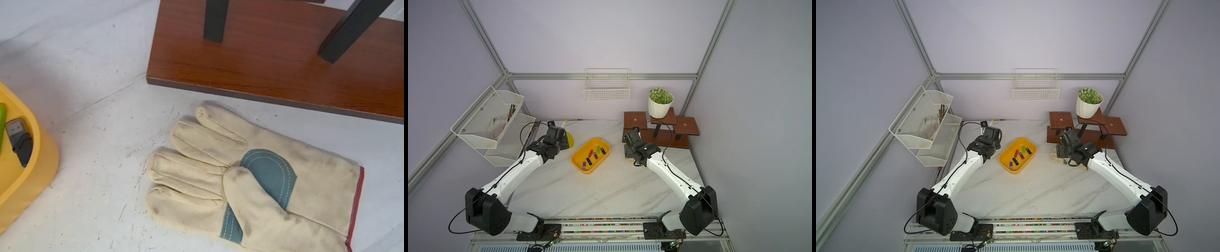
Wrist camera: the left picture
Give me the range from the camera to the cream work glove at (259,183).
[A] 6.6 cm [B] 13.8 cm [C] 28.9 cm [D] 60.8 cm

C

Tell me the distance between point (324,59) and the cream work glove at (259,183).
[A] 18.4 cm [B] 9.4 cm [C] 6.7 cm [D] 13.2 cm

A

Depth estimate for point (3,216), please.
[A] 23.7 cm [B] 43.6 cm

A

